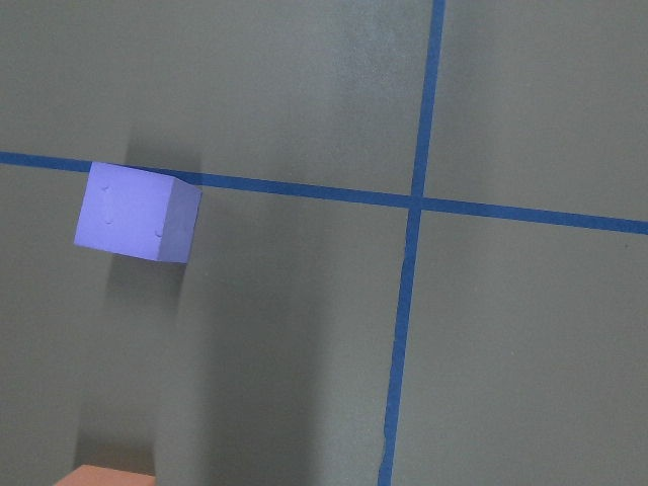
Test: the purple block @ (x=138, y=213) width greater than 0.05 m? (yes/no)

Yes.

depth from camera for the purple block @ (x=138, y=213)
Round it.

0.33 m.

